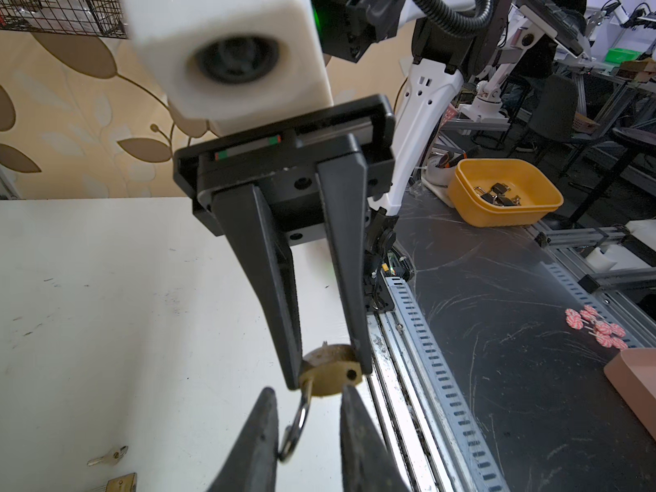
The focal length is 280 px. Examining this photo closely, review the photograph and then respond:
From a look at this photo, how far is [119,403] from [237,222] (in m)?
0.38

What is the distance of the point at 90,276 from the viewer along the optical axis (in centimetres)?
45.3

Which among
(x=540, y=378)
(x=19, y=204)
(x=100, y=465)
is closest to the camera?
(x=100, y=465)

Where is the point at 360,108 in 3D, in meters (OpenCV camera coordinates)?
(0.013, -0.055, 0.118)

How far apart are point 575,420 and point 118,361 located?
646 millimetres

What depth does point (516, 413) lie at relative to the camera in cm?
39.9

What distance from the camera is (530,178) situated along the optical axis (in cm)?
75.2

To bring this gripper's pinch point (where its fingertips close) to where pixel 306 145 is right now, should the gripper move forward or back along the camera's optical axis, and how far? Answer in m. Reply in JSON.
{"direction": "forward", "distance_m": 0.019}

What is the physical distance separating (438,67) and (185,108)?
15.61 inches

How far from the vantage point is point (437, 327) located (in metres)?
0.48

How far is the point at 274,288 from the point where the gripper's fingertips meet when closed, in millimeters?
40

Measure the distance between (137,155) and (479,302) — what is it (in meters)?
0.80

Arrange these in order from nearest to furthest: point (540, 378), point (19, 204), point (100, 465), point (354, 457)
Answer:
1. point (354, 457)
2. point (100, 465)
3. point (540, 378)
4. point (19, 204)

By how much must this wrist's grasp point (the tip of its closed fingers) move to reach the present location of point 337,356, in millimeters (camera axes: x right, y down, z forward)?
(10, -11, 14)

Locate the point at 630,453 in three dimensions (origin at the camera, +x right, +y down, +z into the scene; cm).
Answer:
(39.6, 25.5, 38.6)

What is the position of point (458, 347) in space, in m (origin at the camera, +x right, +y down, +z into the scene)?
(0.210, 0.155, 0.459)

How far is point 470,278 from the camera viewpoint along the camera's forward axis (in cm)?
57.3

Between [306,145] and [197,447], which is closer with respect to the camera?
[306,145]

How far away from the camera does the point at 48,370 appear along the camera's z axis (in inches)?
13.63

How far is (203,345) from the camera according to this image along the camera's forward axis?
1.319 ft

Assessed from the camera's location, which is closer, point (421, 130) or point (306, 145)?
point (306, 145)

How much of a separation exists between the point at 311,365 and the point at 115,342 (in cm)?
42.6

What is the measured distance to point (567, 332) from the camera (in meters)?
0.51

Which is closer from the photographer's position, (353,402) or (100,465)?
(353,402)

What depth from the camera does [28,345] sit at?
364mm

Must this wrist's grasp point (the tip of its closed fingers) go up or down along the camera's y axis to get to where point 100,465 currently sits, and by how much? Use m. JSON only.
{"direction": "down", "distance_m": 0.181}

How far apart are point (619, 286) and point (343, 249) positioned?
77.7 centimetres
